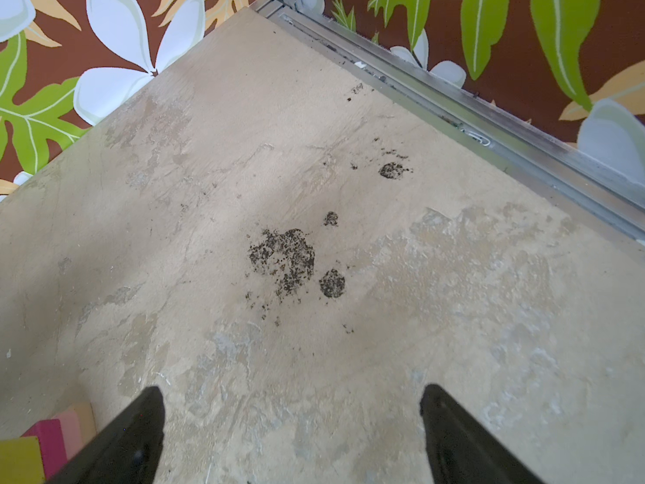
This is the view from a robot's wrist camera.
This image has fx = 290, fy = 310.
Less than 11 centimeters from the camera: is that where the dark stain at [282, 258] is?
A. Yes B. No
B. No

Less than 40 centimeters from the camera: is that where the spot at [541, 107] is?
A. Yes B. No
A. Yes

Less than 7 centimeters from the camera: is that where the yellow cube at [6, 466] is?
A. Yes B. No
B. No

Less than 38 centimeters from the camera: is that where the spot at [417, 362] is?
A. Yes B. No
A. Yes

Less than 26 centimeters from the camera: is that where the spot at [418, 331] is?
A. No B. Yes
B. Yes

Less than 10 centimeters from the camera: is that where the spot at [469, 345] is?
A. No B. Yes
A. No

